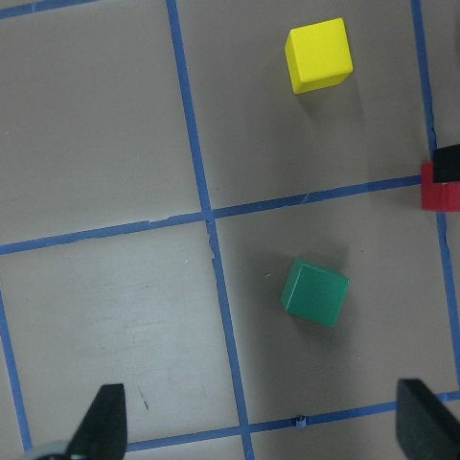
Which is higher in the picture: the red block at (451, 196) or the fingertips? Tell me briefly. The red block at (451, 196) is higher in the picture.
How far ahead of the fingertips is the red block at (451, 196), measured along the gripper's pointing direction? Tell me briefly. Still 0.266 m.
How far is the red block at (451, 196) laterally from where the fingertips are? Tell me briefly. Maybe 0.200 m right.
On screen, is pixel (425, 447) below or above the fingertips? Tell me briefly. Pixel (425, 447) appears below the fingertips in the 2D image.
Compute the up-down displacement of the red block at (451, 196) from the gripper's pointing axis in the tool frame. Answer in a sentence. That's 0.061 m up, gripper frame.
